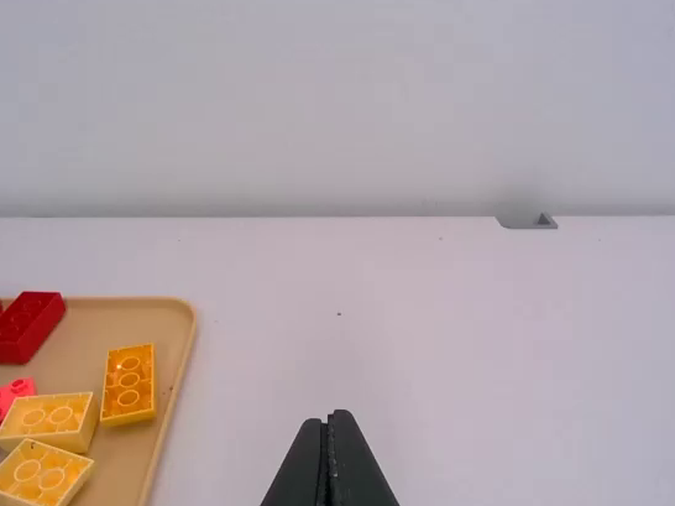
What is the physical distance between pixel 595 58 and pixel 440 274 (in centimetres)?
29.0

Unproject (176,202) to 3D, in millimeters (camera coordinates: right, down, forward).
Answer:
(-196, -61, 581)

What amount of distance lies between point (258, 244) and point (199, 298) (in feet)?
0.344

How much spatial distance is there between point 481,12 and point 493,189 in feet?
0.653

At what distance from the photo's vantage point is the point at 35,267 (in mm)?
465

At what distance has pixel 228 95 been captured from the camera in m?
0.521

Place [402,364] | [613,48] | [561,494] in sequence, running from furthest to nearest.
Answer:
[613,48] > [402,364] > [561,494]

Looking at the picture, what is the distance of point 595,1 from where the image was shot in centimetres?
49.2

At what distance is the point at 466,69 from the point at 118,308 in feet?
1.382

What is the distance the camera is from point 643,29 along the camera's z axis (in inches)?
19.99

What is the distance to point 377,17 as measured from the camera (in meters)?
0.489

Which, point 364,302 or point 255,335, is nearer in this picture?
point 255,335

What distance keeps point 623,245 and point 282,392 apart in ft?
1.346

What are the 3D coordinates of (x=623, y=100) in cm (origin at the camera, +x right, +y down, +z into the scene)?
(31.9, -17.0, 54.6)

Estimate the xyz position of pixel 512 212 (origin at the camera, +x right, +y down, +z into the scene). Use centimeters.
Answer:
(21.9, -5.1, 61.1)

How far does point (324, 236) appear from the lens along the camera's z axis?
0.529 m

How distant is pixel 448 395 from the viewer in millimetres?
342

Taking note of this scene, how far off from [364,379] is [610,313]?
0.774 ft

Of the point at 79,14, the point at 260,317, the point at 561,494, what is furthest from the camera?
the point at 79,14

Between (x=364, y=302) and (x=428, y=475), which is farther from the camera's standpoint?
(x=364, y=302)

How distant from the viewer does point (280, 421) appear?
318mm

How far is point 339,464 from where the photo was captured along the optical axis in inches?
2.75

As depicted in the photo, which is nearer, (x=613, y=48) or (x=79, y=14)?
(x=79, y=14)
